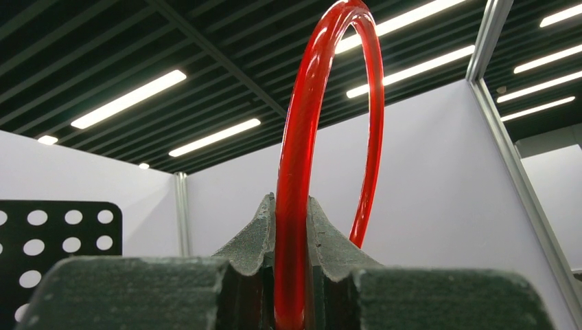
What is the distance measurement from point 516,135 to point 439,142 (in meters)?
4.99

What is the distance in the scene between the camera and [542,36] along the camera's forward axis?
270.5 centimetres

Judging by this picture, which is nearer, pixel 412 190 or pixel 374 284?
pixel 374 284

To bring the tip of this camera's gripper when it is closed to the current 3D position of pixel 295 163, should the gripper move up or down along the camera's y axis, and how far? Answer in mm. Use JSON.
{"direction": "up", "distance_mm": 19}

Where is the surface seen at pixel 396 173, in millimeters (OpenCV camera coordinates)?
(280, 16, 833)

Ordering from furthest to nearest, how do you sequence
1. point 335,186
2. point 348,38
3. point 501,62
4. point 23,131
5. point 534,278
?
point 501,62 → point 23,131 → point 348,38 → point 335,186 → point 534,278

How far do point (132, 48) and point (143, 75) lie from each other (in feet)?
1.13

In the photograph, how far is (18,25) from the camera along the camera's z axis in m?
1.72

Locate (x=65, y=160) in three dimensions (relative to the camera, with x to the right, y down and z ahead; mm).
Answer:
(-596, -19, 757)

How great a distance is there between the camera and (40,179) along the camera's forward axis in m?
0.69

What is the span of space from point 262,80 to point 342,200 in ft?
6.23

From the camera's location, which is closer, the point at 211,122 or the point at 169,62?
the point at 169,62

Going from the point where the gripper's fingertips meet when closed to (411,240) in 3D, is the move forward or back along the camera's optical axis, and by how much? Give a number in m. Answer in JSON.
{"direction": "forward", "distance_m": 0.630}

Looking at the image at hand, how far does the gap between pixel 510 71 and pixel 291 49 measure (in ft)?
8.26

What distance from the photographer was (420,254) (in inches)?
30.06

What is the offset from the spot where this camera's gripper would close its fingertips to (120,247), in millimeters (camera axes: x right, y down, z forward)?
(-289, 113, 336)

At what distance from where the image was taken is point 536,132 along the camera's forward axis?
15.420 feet

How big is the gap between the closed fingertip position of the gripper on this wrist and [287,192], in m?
0.04

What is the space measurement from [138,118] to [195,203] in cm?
199.0

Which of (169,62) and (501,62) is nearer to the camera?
(169,62)

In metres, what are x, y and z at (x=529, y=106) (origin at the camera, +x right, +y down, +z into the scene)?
(3.146, -0.832, 3.962)

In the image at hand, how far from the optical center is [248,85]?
2429 mm

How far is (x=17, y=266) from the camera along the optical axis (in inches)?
15.63

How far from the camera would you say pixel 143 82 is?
88.50 inches

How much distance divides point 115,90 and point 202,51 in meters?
0.81

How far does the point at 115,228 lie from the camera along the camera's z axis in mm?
489

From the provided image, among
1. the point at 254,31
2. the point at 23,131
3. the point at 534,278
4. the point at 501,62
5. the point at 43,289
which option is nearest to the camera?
the point at 43,289
